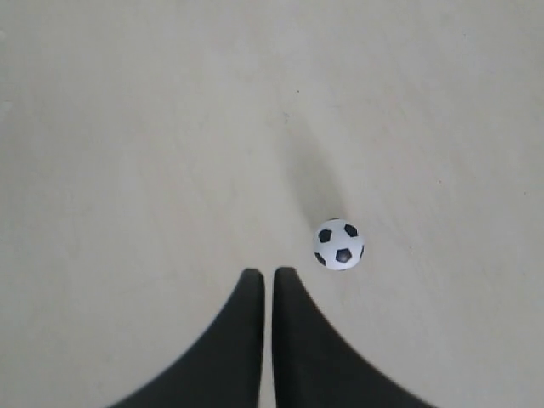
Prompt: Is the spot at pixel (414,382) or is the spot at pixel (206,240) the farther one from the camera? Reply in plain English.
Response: The spot at pixel (206,240), by depth.

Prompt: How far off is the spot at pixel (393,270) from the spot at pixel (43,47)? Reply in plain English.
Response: About 0.368m, straight-line.

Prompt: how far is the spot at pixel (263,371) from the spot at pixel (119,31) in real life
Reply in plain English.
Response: Best guess: 0.363m.

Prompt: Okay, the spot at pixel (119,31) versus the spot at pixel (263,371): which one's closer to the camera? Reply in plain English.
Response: The spot at pixel (263,371) is in front.

